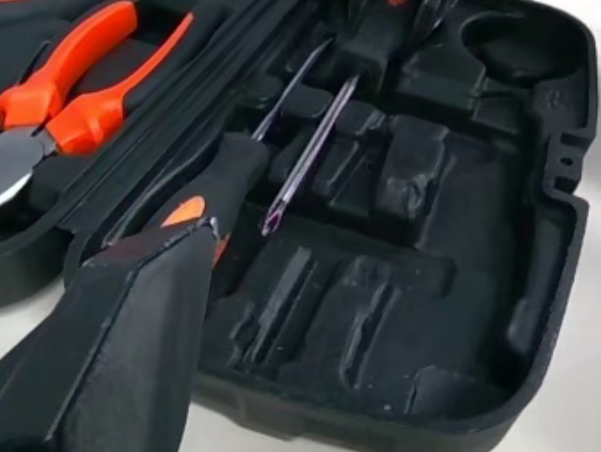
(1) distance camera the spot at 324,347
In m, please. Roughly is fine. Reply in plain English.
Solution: The spot at 324,347 appears at a camera distance of 0.20 m.
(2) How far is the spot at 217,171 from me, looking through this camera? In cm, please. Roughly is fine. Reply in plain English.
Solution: Measured from the camera, the spot at 217,171 is 23 cm away.
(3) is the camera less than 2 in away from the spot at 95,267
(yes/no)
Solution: no
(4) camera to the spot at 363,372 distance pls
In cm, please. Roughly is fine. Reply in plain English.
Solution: The spot at 363,372 has a depth from the camera of 19 cm.
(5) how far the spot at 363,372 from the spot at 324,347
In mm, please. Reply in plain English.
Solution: The segment joining the spot at 363,372 and the spot at 324,347 has a length of 13 mm.
